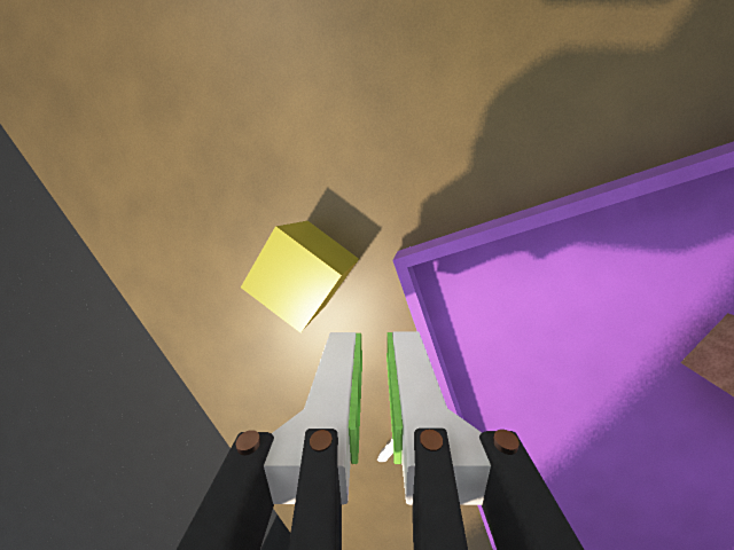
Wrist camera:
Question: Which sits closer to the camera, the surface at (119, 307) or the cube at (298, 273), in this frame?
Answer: the cube at (298, 273)

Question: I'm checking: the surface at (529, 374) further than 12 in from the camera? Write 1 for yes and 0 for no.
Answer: 0

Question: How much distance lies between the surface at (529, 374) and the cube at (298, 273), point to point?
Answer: around 4.9 in

